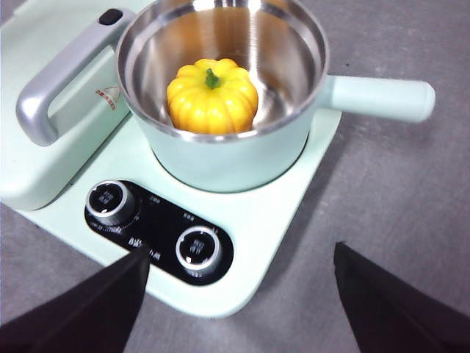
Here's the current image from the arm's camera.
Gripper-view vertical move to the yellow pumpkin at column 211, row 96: up
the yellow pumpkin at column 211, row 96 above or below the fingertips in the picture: above
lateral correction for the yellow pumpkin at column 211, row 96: left
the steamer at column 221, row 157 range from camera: 9.1 inches
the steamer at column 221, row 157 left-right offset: left by 0.6 inches
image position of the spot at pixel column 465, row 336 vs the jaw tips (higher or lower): lower
